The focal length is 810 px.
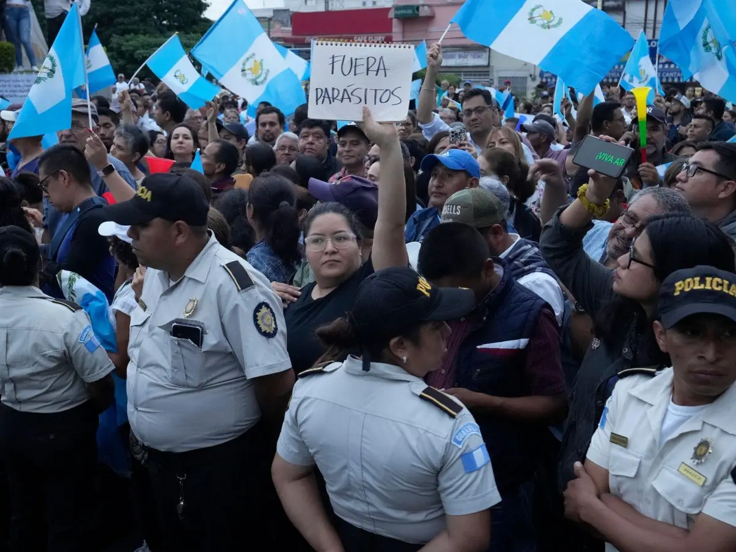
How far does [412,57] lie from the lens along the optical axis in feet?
13.2

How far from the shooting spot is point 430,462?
229 centimetres

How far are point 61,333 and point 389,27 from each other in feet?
193

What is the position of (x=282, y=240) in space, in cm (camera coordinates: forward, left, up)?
(419, 44, 18)

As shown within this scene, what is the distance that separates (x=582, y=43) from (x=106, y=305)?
4.08 metres

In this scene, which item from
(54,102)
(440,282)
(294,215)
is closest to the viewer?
(440,282)

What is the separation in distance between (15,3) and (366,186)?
15.9 m

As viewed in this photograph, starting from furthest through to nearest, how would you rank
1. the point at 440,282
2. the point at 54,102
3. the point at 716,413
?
the point at 54,102
the point at 440,282
the point at 716,413

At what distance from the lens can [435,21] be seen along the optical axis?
61222 mm

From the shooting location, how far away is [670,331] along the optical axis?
2297 mm

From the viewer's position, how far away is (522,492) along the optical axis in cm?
319

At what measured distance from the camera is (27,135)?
601 centimetres

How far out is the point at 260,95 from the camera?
28.1ft

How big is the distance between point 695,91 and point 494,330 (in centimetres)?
1766

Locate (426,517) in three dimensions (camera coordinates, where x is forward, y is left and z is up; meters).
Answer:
(2.40, -0.17, -0.71)

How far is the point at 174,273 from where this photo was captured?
3297 millimetres

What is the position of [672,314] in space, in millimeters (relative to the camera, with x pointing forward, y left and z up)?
(2254, -827, -104)

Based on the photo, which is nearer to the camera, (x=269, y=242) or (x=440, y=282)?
(x=440, y=282)

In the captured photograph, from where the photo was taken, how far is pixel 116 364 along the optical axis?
3.97 m

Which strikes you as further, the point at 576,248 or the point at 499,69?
the point at 499,69

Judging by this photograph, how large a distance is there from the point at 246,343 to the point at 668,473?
1.58m

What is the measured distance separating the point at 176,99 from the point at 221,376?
817cm

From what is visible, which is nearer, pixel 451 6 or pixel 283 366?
pixel 283 366
